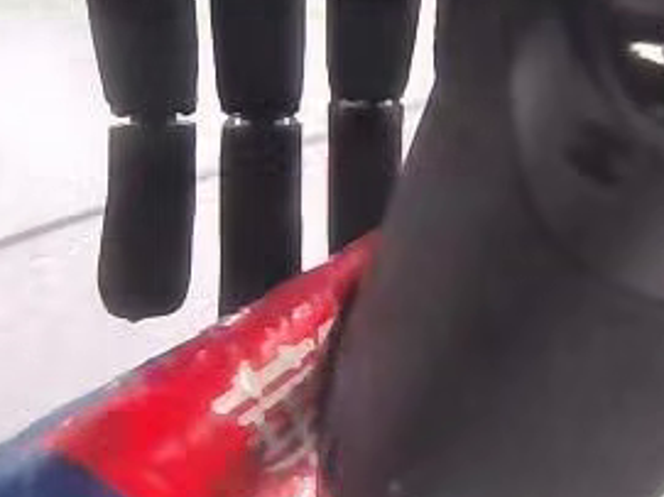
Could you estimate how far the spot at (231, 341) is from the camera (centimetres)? 9.9 cm
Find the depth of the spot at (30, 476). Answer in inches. 3.3 in
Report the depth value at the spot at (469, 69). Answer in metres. 0.058 m
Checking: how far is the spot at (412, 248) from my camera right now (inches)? 2.7 in
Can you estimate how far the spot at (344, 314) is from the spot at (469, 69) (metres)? 0.051 m
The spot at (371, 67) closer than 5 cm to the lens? No
